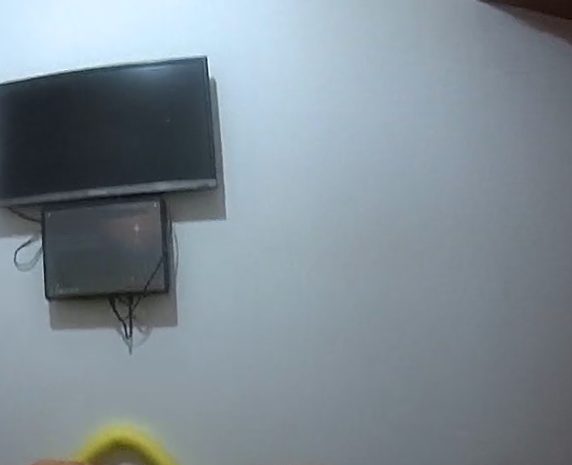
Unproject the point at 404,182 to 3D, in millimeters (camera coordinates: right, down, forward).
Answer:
(402, -174, 1728)

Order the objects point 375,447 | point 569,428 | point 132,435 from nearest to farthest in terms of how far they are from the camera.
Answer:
point 132,435, point 375,447, point 569,428

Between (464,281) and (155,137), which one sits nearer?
(155,137)

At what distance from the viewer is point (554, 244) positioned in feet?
5.89

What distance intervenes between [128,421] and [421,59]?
63.43 inches

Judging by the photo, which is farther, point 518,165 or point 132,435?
point 518,165

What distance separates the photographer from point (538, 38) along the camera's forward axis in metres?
1.89

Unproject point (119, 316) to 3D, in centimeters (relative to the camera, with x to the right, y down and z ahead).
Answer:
(-51.9, 26.0, 155.4)

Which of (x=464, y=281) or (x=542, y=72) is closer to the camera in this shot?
(x=464, y=281)

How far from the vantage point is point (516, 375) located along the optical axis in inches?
68.04

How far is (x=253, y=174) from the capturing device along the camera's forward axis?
1660 mm

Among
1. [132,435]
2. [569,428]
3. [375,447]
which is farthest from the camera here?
[569,428]

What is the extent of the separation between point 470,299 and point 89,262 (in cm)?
125.8

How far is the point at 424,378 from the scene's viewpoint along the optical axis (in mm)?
1674

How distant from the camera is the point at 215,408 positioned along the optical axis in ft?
5.14

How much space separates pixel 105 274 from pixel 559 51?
2.00 m

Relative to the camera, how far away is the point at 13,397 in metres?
1.47

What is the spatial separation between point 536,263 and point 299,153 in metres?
0.95

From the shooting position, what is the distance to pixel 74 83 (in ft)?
5.07

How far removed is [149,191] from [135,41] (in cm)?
55.7

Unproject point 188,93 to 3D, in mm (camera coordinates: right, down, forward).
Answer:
(-288, -445, 1592)

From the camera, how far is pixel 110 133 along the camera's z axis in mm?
1542

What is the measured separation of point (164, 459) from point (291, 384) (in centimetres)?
47.5
